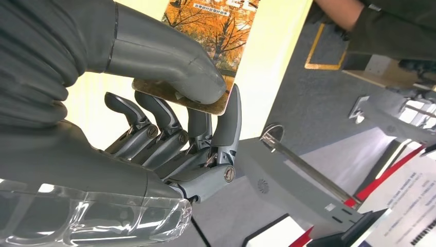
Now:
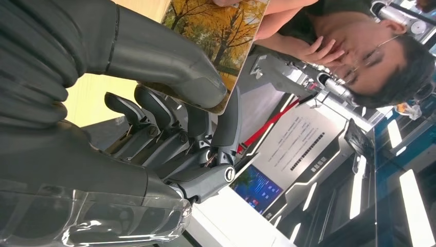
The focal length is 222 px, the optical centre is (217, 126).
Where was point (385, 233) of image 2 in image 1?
out of view
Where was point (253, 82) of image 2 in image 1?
[351, 128]
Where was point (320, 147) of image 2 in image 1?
out of view
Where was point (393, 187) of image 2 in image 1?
out of view
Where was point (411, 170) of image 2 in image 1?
out of view
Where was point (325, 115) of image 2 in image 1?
out of view
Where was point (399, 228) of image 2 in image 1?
out of view
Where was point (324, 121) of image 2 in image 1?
out of view
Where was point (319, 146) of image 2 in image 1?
out of view
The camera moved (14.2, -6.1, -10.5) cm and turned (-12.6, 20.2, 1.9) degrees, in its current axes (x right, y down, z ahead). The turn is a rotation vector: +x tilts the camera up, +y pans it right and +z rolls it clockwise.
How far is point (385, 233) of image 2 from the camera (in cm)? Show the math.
In image 1: out of view, so can't triangulate
Estimated depth ~ 249.5 cm
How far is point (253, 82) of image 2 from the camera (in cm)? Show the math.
In image 1: (351, 128)
Lens distortion: small
Without the rotation = (351, 128) rotated by (12.6, -20.2, -1.9) degrees = (261, 78)
Parallax in x = 261 - 253 = 8 px, too small to triangulate
Estimated depth ~ 394.8 cm
